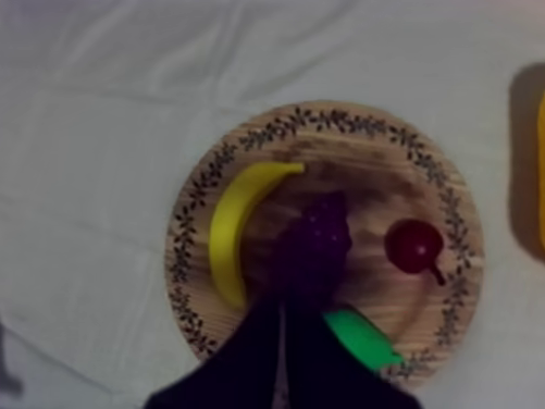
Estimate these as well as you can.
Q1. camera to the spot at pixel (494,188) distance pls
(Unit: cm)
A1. 37.2

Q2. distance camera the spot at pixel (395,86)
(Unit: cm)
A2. 40.7

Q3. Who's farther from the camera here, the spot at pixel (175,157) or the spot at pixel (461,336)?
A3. spot at pixel (175,157)

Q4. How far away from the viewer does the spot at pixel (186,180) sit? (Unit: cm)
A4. 42.6

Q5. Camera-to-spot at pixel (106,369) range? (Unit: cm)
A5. 41.9

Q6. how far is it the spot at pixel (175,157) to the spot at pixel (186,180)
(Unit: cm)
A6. 3.4

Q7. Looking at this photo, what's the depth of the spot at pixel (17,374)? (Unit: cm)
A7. 44.1

